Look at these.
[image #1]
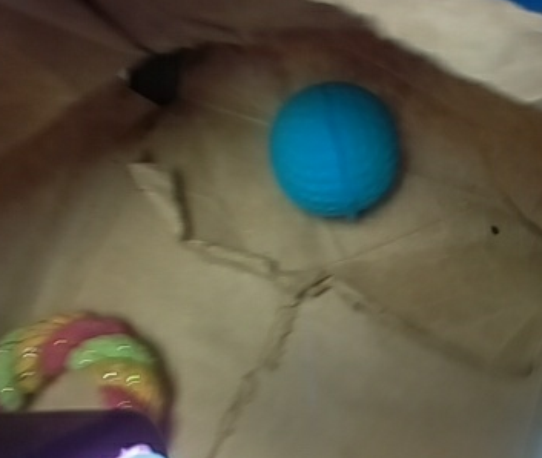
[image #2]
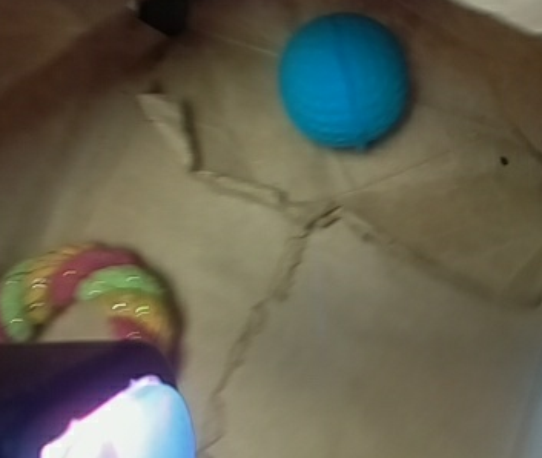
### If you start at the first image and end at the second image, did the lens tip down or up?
down

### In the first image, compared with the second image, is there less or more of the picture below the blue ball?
less

